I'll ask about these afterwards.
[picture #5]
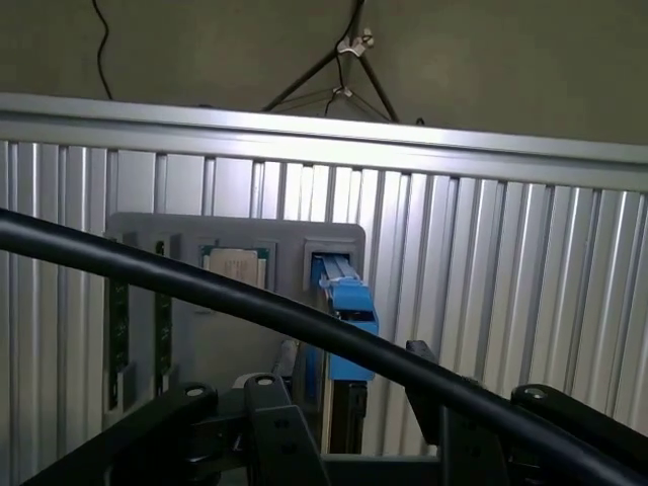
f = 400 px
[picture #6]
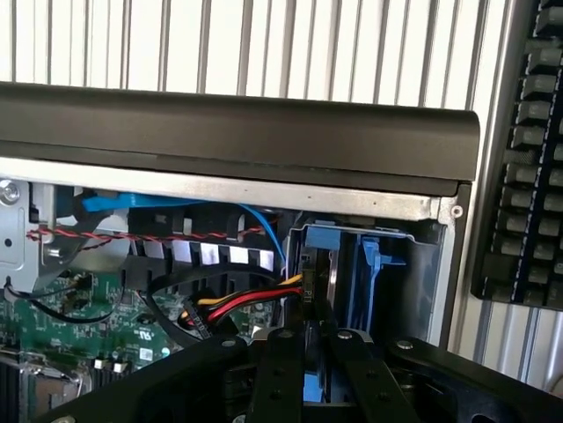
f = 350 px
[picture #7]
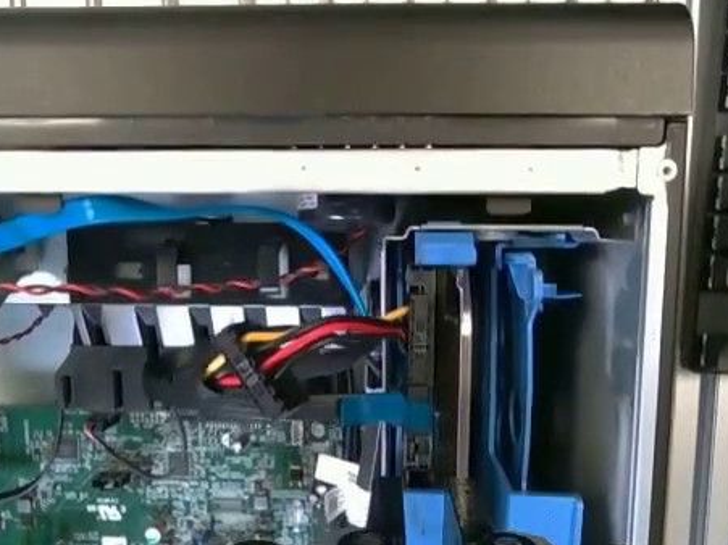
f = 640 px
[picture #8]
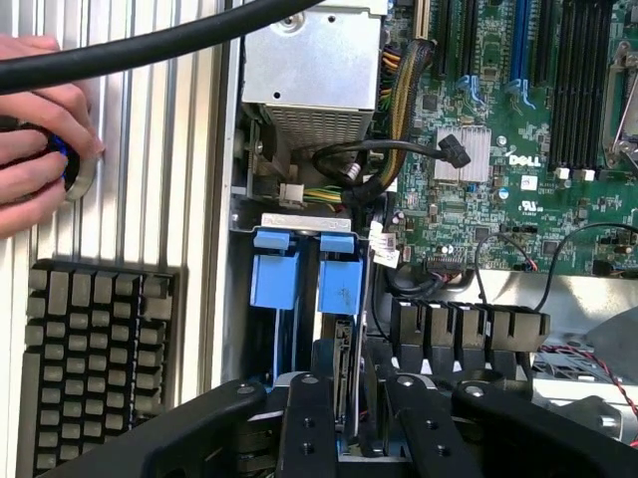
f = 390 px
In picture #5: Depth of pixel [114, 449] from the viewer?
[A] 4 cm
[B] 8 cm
B
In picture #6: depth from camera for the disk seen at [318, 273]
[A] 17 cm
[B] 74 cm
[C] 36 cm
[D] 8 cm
A
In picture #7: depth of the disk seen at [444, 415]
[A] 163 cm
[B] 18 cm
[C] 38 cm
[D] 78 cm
B
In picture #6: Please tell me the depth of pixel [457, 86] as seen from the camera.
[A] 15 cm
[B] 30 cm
B
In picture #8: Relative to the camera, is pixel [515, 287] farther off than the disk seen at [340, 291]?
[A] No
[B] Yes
B
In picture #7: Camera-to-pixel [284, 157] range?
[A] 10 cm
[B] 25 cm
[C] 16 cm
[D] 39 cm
C
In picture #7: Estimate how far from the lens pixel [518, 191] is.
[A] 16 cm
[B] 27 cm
A
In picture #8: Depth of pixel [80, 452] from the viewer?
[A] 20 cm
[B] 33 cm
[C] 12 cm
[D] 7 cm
B
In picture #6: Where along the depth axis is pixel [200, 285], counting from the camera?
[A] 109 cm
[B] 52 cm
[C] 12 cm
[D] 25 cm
D
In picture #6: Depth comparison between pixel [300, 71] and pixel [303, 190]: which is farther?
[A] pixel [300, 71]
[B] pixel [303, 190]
A
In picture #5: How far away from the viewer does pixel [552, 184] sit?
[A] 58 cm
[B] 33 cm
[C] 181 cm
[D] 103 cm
B
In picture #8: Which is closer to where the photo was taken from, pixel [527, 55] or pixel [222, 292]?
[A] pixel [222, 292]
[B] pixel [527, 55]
A
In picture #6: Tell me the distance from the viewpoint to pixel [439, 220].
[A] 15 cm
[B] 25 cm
A
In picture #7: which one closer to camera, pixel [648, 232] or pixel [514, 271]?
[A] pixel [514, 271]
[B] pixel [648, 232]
B
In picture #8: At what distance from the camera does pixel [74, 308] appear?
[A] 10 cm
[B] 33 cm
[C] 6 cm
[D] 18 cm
B
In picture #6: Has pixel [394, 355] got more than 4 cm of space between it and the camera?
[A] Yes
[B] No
A
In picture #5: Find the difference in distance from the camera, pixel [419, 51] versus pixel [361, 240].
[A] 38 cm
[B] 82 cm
B
